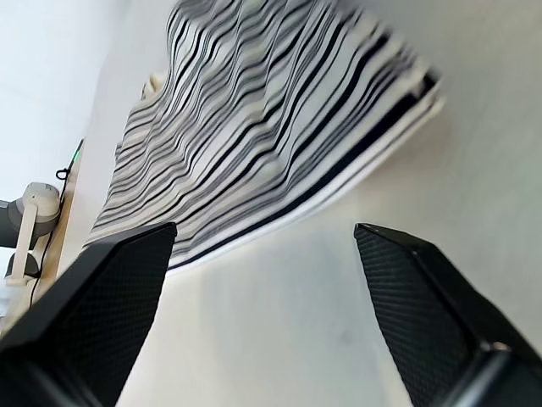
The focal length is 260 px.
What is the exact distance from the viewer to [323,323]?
0.341 feet

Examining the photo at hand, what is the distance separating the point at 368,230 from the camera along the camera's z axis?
3.36 inches

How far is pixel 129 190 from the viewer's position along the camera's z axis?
27.6cm

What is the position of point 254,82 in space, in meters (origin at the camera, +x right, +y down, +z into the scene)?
(-0.011, -0.084, 0.161)

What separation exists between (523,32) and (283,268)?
0.13m

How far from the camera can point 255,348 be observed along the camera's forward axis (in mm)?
123

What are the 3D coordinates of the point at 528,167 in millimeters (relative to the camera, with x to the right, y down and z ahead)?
(78, -15, 78)

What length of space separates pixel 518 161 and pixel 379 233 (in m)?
0.05

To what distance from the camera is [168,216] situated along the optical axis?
0.663 ft

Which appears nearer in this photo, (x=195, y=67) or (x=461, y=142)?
(x=461, y=142)

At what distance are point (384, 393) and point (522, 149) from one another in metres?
0.09

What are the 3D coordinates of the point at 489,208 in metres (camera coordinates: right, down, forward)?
(0.069, -0.003, 0.081)

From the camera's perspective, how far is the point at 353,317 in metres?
0.10

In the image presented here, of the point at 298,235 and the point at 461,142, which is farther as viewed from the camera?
the point at 298,235

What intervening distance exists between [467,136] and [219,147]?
13.3cm

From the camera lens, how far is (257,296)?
129 mm

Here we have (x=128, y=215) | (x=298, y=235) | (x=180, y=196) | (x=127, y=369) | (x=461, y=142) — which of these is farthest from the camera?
(x=128, y=215)

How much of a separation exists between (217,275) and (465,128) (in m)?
0.13

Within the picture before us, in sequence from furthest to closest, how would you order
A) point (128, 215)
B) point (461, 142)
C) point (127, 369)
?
1. point (128, 215)
2. point (461, 142)
3. point (127, 369)

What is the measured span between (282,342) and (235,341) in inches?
1.19

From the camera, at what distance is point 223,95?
0.18 meters

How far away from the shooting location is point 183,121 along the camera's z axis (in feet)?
0.74

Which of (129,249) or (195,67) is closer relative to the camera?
(129,249)
